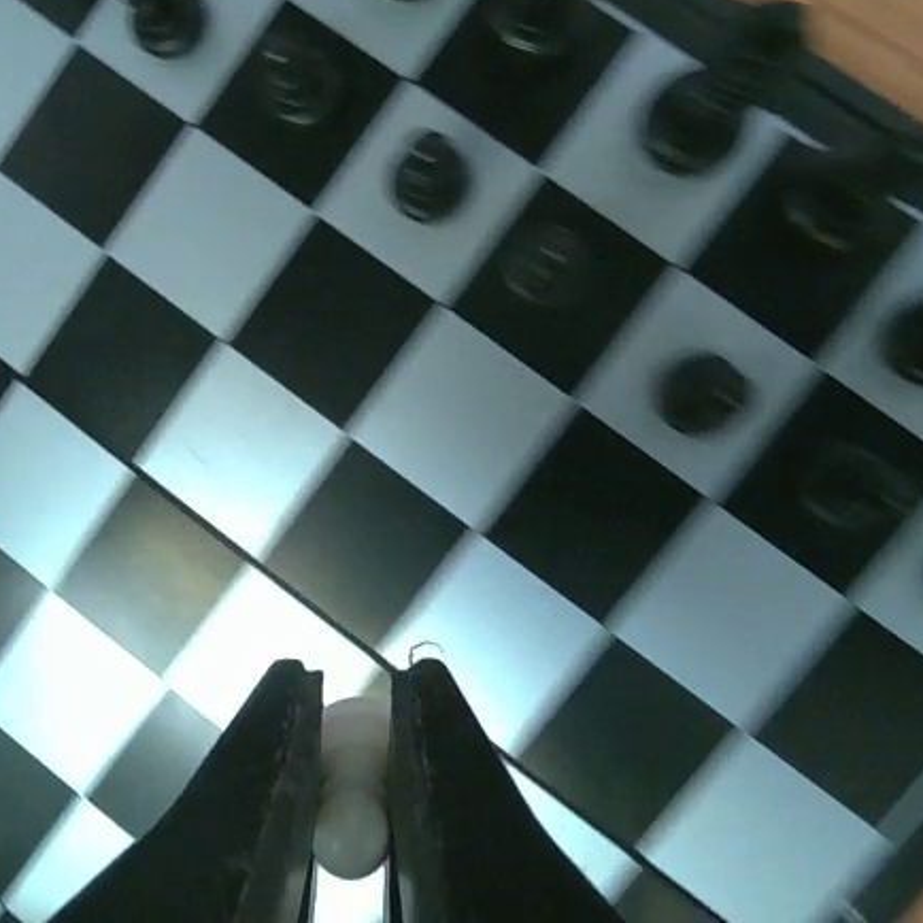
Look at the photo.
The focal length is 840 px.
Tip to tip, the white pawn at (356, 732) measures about 2.0 centimetres.
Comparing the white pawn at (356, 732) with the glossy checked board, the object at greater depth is the glossy checked board.
